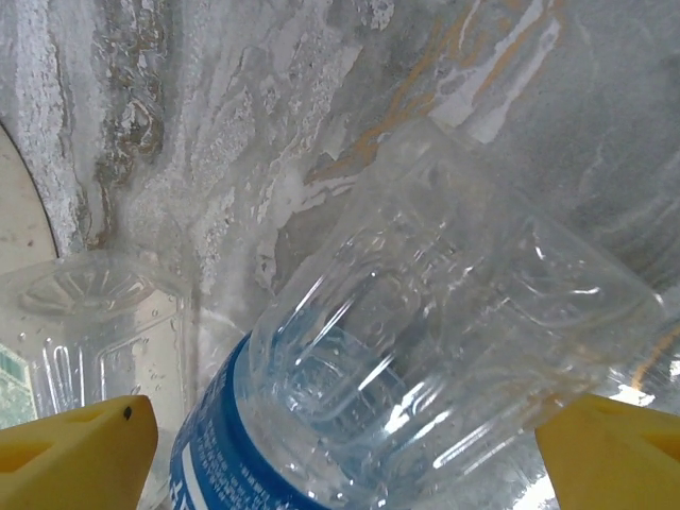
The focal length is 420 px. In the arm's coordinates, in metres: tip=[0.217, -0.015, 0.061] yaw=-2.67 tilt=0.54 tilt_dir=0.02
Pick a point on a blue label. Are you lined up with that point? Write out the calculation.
Blue label: pixel (220, 472)
Going straight down, the gripper lands at: (395, 357)
Error right in the image ≈ -0.025 m
Error up in the image ≈ -0.013 m
Image right, in the arm's axes = (cos(yaw), sin(yaw)) = (cos(-2.67), sin(-2.67)) = (-0.891, -0.454)
Image up, in the arm's axes = (-sin(yaw), cos(yaw)) = (0.454, -0.891)
Move = error right * image right + error up * image up = -0.025 * (-0.891, -0.454) + (-0.013) * (0.454, -0.891) = (0.016, 0.023) m
Goal = tip + move = (0.217, -0.015) + (0.016, 0.023) = (0.233, 0.008) m
Distance to move = sqrt(0.016^2 + 0.023^2) = 0.028 m
Lined up (within 0.02 m)? 0.028 >= 0.02, so no
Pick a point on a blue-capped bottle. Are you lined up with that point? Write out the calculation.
Blue-capped bottle: pixel (449, 313)
Going straight down, the gripper lands at: (395, 357)
Error right in the image ≈ 0.014 m
Error up in the image ≈ 0.013 m
Image right, in the arm's axes = (cos(yaw), sin(yaw)) = (cos(-2.67), sin(-2.67)) = (-0.891, -0.454)
Image up, in the arm's axes = (-sin(yaw), cos(yaw)) = (0.454, -0.891)
Move = error right * image right + error up * image up = 0.014 * (-0.891, -0.454) + 0.013 * (0.454, -0.891) = (-0.007, -0.018) m
Goal = tip + move = (0.217, -0.015) + (-0.007, -0.018) = (0.210, -0.033) m
Distance to move = sqrt((-0.007)^2 + (-0.018)^2) = 0.019 m
Lined up (within 0.02 m)? 0.019 < 0.02, so yes
